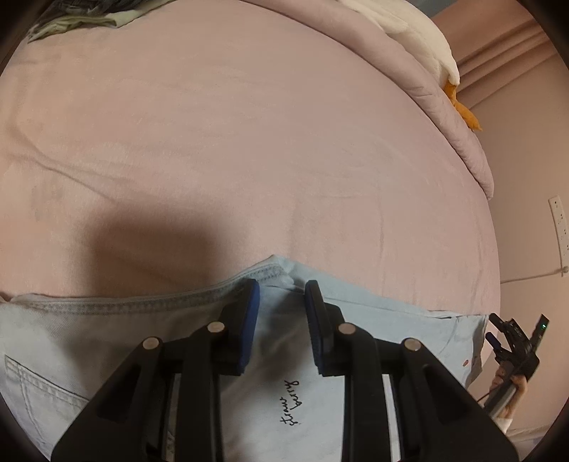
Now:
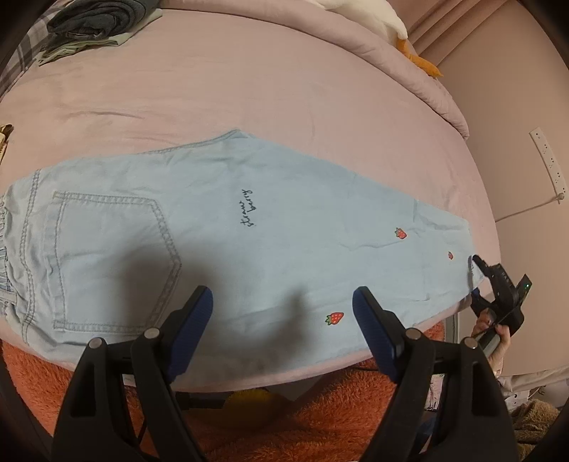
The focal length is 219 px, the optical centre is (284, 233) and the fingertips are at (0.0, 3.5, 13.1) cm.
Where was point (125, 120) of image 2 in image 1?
[84, 196]
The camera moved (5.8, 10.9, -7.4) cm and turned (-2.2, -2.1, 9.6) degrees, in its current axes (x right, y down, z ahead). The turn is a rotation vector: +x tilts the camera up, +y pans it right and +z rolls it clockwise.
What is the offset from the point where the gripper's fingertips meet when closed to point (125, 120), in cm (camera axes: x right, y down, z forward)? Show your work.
In image 1: (84, 196)
Lens distortion: too large to triangulate
Depth by eye ≈ 15.5 cm
Right of the camera ≈ -16.0 cm
Down from the camera ≈ -11.4 cm
From the fingertips = (right, down, depth) − fingertips = (-16.0, -11.4, 15.5) − (0.0, 3.5, 13.1) = (-16.0, -14.9, 2.4) cm
Between the fingers? no
